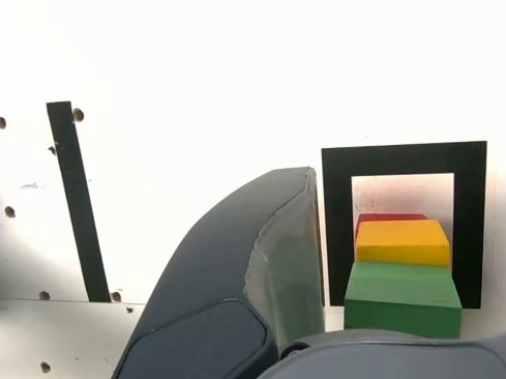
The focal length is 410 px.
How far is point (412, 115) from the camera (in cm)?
23.7
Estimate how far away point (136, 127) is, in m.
0.270
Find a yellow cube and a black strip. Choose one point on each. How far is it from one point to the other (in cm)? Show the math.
Yellow cube: at (394, 241), depth ≈ 17.8 cm
Black strip: at (66, 141), depth ≈ 28.2 cm
Offset across the image ≈ 21.7 cm
Depth offset = 28.2 − 17.8 = 10.4 cm
Distance = √(offset across the image² + depth offset²) = √(21.7² + 10.4²) = 24.1 cm
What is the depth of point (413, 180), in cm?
24.6
